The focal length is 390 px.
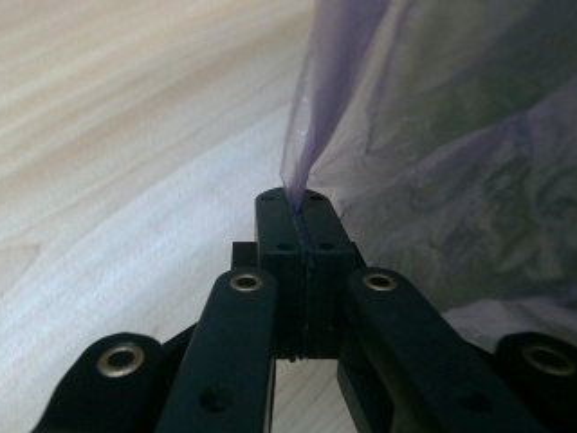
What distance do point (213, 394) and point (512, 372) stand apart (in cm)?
4.5

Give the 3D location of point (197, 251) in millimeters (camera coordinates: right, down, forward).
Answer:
(-41, 16, 172)

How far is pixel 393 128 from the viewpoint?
0.211 m

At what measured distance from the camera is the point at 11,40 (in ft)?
0.681

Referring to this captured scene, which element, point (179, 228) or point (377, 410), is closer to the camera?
point (377, 410)

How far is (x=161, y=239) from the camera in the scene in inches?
6.75

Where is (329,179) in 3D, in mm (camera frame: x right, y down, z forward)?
(20, -19, 201)

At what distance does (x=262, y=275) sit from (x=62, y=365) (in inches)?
4.50

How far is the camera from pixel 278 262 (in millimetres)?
86

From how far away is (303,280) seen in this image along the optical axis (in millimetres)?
87

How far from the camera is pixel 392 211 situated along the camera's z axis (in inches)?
7.85

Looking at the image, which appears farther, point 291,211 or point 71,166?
point 71,166

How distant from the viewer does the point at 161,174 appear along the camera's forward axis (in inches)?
7.32

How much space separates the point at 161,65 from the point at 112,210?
0.303 ft

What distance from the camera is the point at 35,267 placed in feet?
0.517

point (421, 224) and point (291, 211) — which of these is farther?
point (421, 224)

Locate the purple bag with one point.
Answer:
[491,152]

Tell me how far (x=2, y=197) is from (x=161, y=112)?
85 millimetres
